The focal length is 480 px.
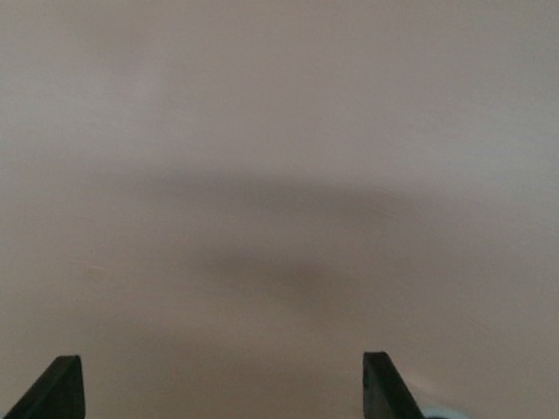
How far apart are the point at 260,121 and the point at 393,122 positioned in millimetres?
139

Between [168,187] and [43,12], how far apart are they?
0.291 meters

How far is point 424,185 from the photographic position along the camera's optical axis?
467mm

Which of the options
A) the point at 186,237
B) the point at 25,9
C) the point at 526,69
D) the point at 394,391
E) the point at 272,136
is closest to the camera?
the point at 394,391

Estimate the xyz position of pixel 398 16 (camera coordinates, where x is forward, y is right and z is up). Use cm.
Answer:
(46.1, 11.6, 18.8)

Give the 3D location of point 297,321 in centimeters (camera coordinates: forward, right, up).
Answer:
(51.7, 1.9, -11.9)

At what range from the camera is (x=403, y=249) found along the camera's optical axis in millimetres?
478

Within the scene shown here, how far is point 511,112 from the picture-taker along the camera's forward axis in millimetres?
439

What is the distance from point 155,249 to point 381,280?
0.860 ft

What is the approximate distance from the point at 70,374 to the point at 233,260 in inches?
15.65

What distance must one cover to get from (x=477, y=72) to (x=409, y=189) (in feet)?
0.409

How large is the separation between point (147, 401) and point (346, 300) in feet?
0.930

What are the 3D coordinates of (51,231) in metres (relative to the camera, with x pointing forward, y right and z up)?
(0.614, -0.301, -0.028)

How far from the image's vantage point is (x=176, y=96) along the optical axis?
541 mm

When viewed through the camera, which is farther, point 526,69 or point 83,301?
point 83,301

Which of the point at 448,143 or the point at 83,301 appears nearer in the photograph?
the point at 448,143

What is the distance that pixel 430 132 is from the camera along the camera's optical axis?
46.1cm

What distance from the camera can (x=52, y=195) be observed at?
0.609 meters

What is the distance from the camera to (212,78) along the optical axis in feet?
1.727

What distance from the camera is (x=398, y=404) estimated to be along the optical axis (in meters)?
0.120

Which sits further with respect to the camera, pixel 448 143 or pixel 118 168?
pixel 118 168

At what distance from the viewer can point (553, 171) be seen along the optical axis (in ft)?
1.419

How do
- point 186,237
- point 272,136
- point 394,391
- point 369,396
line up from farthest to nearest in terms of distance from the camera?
point 186,237
point 272,136
point 369,396
point 394,391
